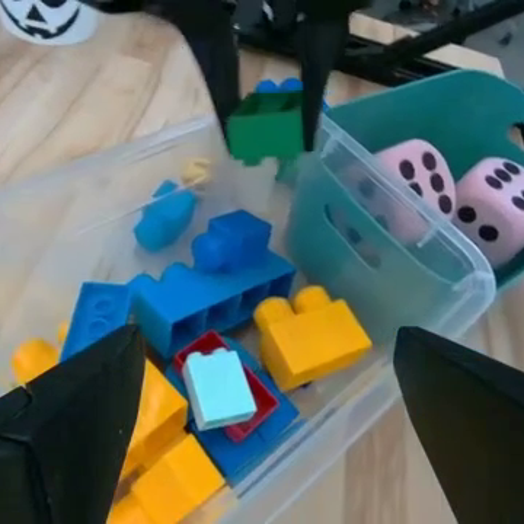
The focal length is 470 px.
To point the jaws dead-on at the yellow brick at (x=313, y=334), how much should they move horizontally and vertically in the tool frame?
0.043 m to the right; 0.095 m down

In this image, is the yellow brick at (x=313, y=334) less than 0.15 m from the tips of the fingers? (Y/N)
N

